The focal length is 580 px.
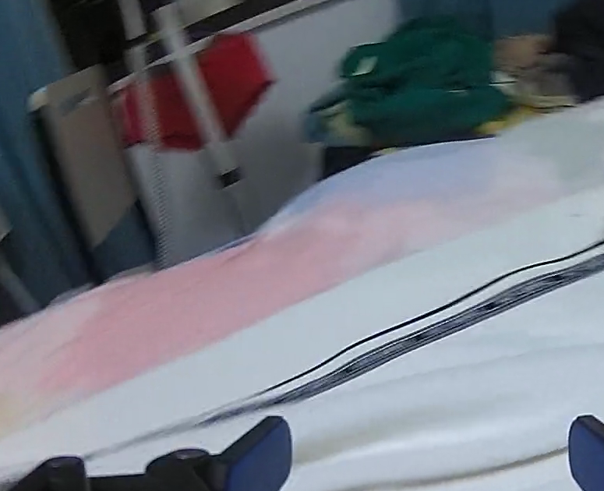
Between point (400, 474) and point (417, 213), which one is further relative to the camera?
point (417, 213)

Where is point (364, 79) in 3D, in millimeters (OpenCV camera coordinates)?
(136, -392, 1335)

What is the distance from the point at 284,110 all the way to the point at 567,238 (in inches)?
59.69

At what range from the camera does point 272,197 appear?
189.0 centimetres

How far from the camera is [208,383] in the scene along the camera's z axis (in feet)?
1.430

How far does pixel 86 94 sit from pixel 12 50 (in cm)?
92.3

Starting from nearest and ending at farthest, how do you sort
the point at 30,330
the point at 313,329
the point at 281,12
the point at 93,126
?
the point at 313,329 < the point at 30,330 < the point at 93,126 < the point at 281,12

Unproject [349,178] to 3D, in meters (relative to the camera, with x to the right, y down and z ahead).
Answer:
(0.049, -0.070, 0.606)

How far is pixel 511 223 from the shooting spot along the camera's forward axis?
44.9cm

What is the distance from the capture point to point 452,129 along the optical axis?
1.189 meters

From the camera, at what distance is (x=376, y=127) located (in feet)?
4.112

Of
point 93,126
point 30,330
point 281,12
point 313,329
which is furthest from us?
point 281,12

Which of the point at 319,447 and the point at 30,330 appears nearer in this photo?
the point at 319,447

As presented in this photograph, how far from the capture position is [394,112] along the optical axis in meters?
1.216

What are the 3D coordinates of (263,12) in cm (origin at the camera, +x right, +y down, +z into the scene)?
(-14.5, -72.3, 172.1)

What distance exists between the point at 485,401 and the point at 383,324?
4.98 inches

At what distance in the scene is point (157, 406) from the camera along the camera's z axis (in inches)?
17.21

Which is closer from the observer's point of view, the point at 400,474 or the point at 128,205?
the point at 400,474

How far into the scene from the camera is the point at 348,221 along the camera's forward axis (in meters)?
0.549

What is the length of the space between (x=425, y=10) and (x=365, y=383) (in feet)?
4.759

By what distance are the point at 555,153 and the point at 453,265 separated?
7.92 inches

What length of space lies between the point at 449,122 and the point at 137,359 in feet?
2.915

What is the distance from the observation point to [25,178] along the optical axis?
6.631ft
